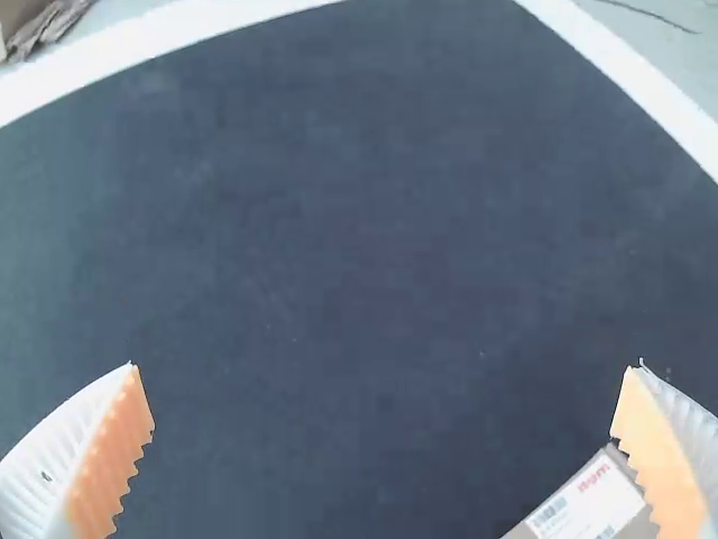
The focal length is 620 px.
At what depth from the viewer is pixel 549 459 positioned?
16.93 inches

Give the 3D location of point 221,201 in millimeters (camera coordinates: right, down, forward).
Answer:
(-153, -73, 552)

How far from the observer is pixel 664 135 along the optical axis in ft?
2.138

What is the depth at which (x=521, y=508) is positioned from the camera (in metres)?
0.408

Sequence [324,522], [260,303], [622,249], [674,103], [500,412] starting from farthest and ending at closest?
[674,103], [622,249], [260,303], [500,412], [324,522]

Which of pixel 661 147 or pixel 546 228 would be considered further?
pixel 661 147

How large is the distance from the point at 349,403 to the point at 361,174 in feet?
0.750

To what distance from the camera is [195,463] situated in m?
0.416

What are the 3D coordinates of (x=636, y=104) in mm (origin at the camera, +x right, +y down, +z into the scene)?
(308, -217, 680)

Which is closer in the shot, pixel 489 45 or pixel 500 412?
pixel 500 412

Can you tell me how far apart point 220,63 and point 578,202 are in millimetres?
435

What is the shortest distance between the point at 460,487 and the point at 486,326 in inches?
5.39

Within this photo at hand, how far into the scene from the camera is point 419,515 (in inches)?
15.91

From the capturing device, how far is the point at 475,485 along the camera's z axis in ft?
1.371

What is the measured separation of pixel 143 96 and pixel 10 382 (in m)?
0.366

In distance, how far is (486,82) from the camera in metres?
0.674

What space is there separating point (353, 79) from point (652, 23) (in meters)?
0.541

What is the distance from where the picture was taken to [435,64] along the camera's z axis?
0.685 m

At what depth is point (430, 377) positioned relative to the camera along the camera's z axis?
1.527ft

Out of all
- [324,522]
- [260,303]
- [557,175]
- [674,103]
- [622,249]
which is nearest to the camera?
[324,522]

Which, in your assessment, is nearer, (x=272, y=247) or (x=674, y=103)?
(x=272, y=247)

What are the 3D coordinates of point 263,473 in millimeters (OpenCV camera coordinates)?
(-88, 137, 416)

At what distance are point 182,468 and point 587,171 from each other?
0.474 m
